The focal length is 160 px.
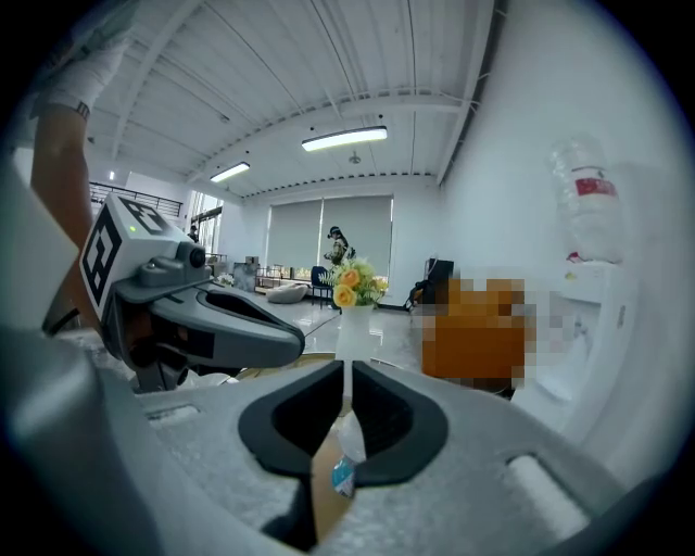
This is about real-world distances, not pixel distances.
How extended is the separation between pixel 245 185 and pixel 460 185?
16.197 feet

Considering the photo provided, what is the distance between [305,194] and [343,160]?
1536 mm

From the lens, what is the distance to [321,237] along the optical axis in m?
4.040

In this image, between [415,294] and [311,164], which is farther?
[311,164]

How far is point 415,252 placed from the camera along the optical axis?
3333 millimetres

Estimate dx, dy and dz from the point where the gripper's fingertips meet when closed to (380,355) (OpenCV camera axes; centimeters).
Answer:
(31.2, 69.5, 137.8)

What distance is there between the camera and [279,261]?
439.0 cm

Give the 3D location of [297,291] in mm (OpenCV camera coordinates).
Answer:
(-1146, 291, 3505)

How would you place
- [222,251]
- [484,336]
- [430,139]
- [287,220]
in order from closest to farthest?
[484,336]
[430,139]
[287,220]
[222,251]

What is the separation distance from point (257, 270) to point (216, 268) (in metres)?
1.584

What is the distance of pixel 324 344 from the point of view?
1658 mm

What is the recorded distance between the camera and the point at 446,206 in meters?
2.877

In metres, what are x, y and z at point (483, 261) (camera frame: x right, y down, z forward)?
(1.425, -0.183, 1.444)

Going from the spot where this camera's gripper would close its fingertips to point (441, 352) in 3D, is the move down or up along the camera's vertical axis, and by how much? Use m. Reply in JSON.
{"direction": "down", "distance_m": 0.403}

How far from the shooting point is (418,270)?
3.317 m

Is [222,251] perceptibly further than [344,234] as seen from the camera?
Yes

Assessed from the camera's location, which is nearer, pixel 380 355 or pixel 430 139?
pixel 380 355

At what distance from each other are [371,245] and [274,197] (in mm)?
3150

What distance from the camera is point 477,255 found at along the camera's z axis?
1.606 m

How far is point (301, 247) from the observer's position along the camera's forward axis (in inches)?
165.00

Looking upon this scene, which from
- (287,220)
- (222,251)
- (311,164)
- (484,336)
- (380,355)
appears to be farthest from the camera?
(222,251)

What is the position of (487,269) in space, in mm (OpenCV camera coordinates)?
(1381, -86, 1356)

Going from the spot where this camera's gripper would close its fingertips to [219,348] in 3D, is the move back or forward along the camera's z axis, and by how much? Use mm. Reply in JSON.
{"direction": "back", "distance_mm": 31}

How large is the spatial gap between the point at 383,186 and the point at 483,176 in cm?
243.6

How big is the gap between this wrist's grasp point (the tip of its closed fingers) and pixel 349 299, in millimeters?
188

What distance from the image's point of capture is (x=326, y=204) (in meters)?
3.974

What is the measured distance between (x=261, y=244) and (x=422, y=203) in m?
4.346
